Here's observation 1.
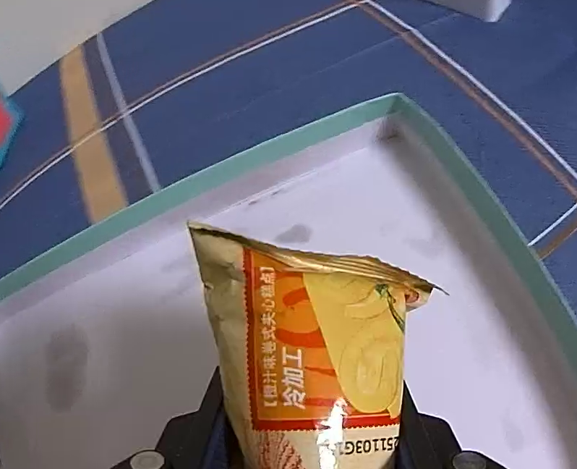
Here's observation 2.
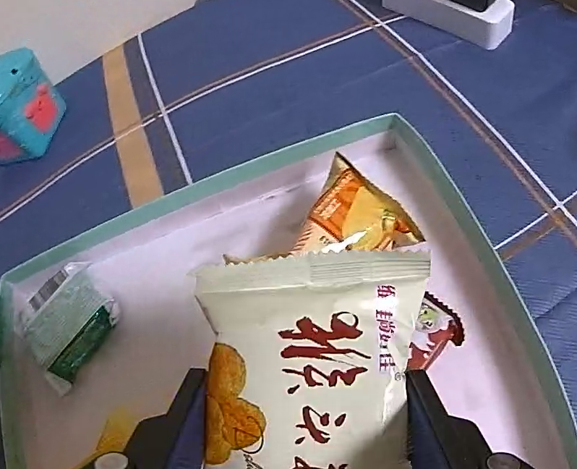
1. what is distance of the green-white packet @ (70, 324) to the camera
23.8 cm
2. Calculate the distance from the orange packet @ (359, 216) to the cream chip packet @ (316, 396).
12.9 cm
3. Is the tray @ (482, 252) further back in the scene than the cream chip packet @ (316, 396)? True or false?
True
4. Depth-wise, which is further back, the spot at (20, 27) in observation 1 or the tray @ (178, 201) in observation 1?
The spot at (20, 27) in observation 1
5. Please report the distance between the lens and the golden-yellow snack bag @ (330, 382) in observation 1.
8.4 cm
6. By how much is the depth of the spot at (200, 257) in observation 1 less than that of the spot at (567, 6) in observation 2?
24.3 cm
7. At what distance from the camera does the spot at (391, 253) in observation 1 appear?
20.5 cm
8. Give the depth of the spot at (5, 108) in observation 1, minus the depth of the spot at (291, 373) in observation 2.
21.3 cm
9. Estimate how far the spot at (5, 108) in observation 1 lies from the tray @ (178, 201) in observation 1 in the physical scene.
22.9 cm
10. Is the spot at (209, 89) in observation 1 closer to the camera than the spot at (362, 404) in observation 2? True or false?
False
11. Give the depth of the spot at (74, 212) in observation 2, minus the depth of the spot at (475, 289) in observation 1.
13.1 cm
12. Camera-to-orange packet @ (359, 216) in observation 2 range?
21.8 cm
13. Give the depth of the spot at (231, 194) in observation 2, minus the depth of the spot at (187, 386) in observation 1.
8.6 cm
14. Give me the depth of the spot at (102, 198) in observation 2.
31.8 cm
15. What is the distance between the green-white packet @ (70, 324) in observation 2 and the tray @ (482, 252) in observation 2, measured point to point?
23.6 cm
